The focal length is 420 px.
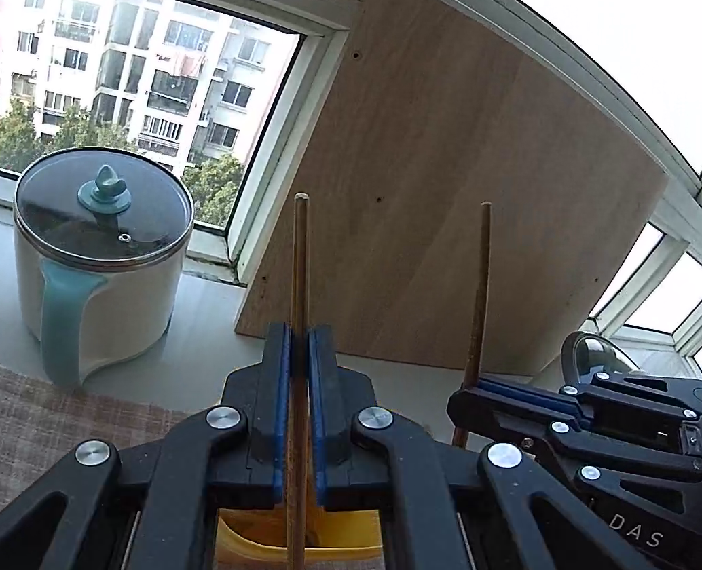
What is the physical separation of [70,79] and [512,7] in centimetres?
52.8

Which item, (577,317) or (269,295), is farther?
(577,317)

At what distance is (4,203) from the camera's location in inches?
15.45

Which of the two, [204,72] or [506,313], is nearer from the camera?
[204,72]

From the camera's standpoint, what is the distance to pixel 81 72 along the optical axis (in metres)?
0.355

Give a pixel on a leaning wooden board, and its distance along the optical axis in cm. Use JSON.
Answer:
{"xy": [457, 209], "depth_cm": 44.4}

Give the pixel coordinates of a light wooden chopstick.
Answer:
[298, 277]

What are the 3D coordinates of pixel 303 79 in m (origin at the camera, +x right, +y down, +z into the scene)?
(-0.045, -0.206, 0.384)

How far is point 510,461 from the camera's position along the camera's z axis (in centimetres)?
7.2

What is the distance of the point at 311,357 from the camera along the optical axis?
106 mm

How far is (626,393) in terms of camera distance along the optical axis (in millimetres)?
163

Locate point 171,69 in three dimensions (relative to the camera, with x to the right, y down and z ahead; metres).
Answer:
(-0.194, -0.235, 0.384)

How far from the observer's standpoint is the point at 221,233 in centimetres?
54.3

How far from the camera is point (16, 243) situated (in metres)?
0.263

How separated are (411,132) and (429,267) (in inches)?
6.43

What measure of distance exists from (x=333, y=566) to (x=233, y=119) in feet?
1.599

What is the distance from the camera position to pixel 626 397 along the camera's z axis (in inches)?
5.98

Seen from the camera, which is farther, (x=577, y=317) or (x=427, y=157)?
(x=577, y=317)

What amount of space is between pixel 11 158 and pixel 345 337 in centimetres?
50.2

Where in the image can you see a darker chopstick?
[481,290]
